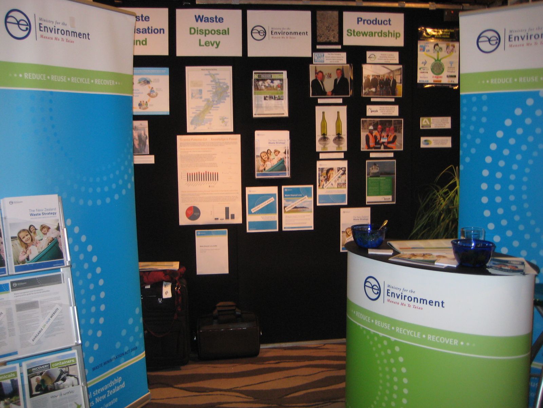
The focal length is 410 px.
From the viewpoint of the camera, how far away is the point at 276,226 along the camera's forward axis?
11.1 feet

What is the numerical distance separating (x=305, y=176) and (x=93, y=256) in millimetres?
1844

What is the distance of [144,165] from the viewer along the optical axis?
3260 mm

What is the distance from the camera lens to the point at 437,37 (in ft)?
11.2

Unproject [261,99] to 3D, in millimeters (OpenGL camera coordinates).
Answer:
(-81, 844, -3277)

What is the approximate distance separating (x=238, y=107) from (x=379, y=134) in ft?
3.96

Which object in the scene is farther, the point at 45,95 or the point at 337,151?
the point at 337,151

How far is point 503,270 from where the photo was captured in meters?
1.64

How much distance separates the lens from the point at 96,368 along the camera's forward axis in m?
2.11

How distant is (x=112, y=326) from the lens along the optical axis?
2.19 metres

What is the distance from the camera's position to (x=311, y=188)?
3.39 meters

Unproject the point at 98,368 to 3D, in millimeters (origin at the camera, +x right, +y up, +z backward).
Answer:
(-906, -857, -2119)

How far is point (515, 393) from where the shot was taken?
5.56ft

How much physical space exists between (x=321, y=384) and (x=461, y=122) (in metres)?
1.93

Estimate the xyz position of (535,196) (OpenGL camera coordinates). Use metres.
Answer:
(1.43, 0.04, -2.19)

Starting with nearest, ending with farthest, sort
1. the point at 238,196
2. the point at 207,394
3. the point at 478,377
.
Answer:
the point at 478,377, the point at 207,394, the point at 238,196

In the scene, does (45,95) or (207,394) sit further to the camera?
(207,394)

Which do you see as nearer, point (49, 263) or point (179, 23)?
point (49, 263)

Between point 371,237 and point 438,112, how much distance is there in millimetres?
1988

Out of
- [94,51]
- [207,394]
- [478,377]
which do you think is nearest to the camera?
[478,377]

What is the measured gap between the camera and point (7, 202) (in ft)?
5.72

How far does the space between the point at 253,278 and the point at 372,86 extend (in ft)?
6.19

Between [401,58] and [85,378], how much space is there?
126 inches
